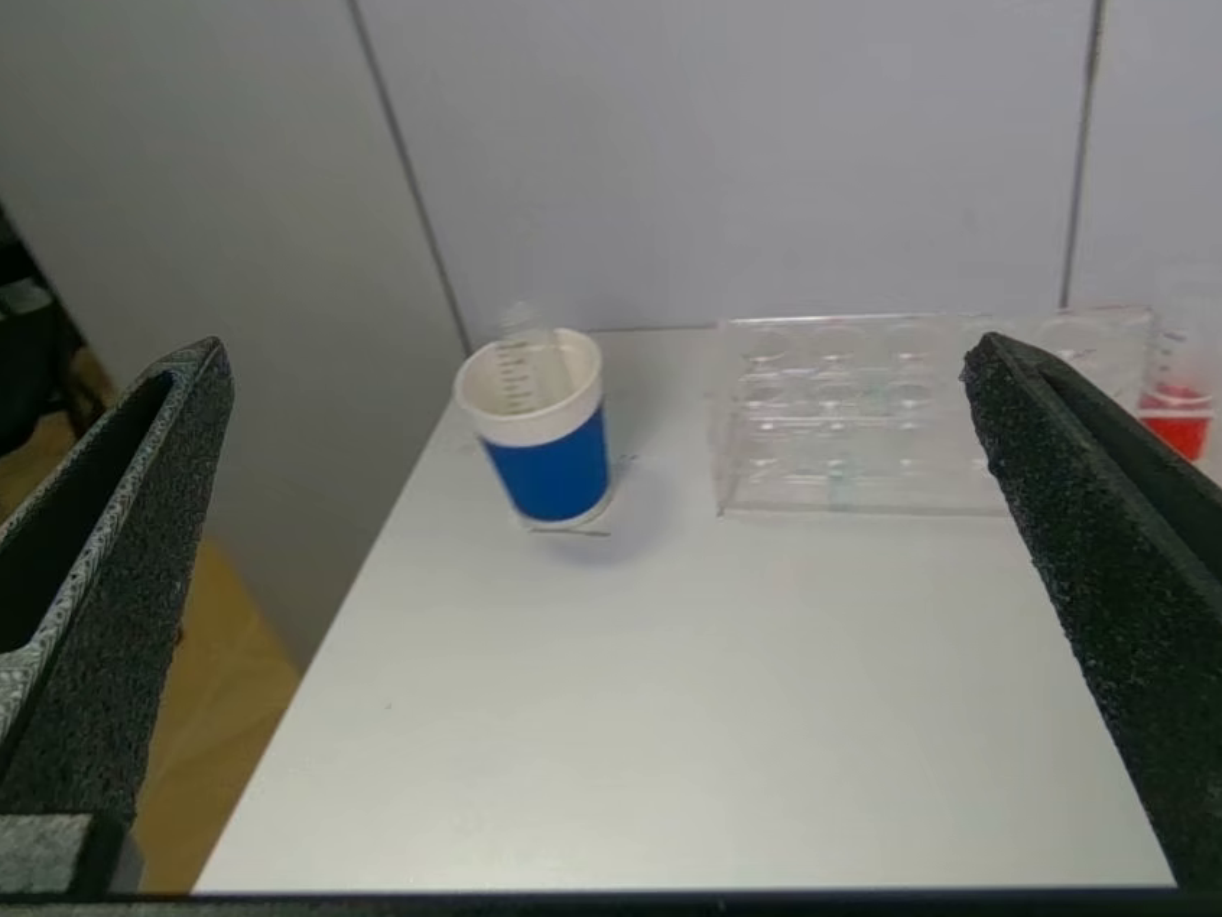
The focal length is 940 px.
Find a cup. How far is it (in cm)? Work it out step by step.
Pixel: (545, 445)
Edge pixels: (483, 445), (603, 418)
Size in the image = √((603 - 483)² + (445 - 418)²) = 123 px
Physical size ≈ 6.7 cm
Distance from the camera = focal length × physical size / size in the image = 940 × 6.7 / 123 = 51.2 cm
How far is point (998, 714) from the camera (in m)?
0.393
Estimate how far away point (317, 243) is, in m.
0.713
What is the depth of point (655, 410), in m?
0.615
